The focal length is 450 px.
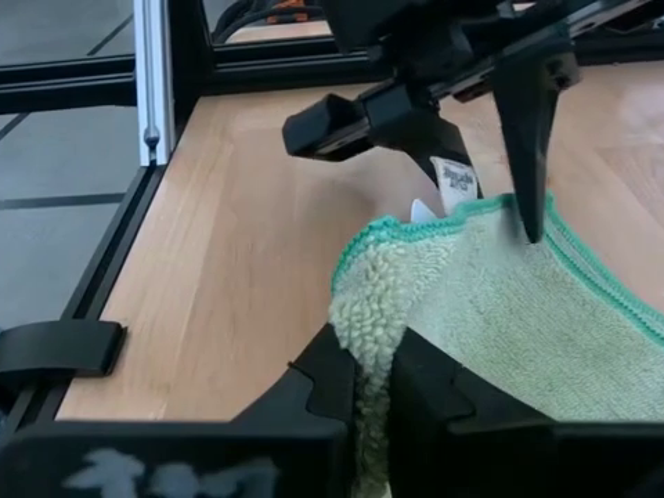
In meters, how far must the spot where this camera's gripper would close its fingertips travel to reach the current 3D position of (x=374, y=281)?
0.02

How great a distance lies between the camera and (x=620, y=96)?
1.120 feet

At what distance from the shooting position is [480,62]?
0.19 m

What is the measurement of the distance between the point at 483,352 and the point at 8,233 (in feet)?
6.23

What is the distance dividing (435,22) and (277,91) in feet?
0.72

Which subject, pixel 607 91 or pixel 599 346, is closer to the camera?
pixel 599 346

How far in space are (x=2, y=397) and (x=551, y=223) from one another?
0.876 feet

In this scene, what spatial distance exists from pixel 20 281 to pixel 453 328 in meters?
1.62

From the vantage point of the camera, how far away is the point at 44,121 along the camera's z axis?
229.5 cm

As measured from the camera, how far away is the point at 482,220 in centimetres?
20.7

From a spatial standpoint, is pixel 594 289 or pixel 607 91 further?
pixel 607 91

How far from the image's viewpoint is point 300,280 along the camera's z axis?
0.718ft

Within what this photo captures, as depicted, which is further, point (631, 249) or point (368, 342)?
point (631, 249)

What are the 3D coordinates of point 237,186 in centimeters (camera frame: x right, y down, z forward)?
(-6.0, -4.0, 28.2)

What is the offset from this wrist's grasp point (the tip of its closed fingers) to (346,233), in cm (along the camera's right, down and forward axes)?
(0.1, -2.8, 13.3)

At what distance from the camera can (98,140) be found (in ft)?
6.85

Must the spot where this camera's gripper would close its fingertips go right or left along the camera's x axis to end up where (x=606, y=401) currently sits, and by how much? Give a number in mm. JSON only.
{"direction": "right", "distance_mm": 91}

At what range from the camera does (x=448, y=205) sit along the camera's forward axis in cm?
20.7

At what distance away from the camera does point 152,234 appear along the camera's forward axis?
25.1 cm

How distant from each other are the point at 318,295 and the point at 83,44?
3.51 metres

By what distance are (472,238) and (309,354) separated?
0.14 meters

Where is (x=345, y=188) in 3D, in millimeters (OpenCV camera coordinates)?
(8, -37, 274)

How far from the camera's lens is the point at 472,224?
0.20 metres

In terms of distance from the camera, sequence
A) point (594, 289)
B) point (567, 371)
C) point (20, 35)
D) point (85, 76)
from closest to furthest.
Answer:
point (567, 371) → point (594, 289) → point (85, 76) → point (20, 35)

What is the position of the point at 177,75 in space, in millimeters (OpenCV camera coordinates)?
(-127, -143, 363)

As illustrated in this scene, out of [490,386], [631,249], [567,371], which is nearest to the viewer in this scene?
[490,386]

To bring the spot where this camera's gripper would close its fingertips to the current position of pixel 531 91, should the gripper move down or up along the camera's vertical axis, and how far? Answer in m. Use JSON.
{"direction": "up", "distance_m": 0.083}
